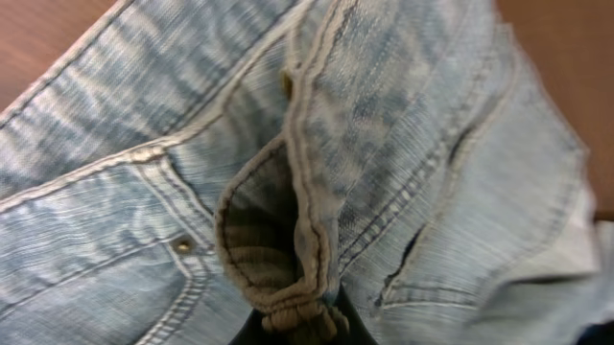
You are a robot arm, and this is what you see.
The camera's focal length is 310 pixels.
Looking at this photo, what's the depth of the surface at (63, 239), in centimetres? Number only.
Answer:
11.5
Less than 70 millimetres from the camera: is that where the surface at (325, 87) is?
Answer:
nope
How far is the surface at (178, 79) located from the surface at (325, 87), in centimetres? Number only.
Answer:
5.8
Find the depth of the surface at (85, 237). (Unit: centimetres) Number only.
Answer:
11.8
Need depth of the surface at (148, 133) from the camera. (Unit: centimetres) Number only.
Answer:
11.5
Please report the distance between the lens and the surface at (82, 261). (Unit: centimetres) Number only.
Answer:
12.0
